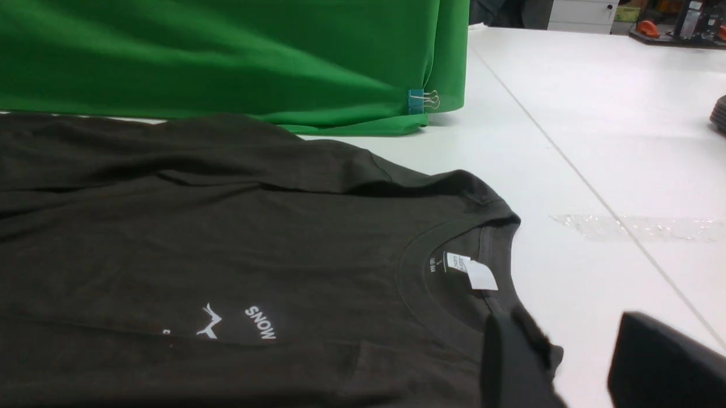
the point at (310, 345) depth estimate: 34.8 centimetres.
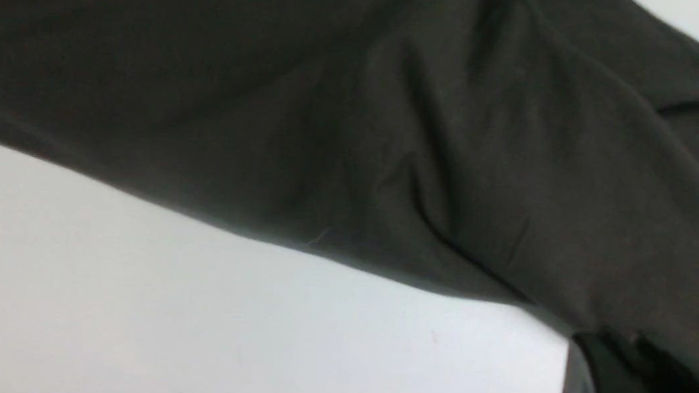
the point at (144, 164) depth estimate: 38.6 centimetres.
